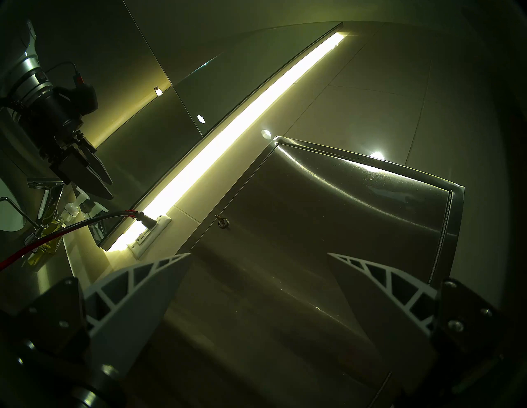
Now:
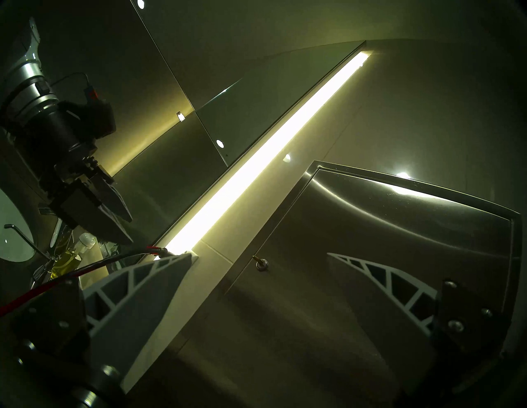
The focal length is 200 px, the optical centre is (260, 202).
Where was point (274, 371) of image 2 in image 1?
[228, 306]
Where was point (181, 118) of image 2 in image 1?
[159, 93]
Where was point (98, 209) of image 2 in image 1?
[86, 169]
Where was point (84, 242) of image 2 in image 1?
[69, 211]
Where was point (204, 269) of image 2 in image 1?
[175, 230]
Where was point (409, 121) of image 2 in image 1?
[369, 100]
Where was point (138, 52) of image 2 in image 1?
[118, 30]
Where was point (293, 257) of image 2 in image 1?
[250, 216]
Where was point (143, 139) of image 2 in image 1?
[122, 114]
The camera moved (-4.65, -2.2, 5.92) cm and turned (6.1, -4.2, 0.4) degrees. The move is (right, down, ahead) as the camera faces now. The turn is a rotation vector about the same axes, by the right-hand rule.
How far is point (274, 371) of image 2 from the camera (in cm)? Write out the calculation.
Match in image 1: (228, 306)
Lens distortion: too large to triangulate
Depth by eye ~ 23.7 cm
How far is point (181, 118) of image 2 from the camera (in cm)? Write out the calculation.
Match in image 1: (159, 93)
Lens distortion: too large to triangulate
Depth by eye ~ 112.1 cm
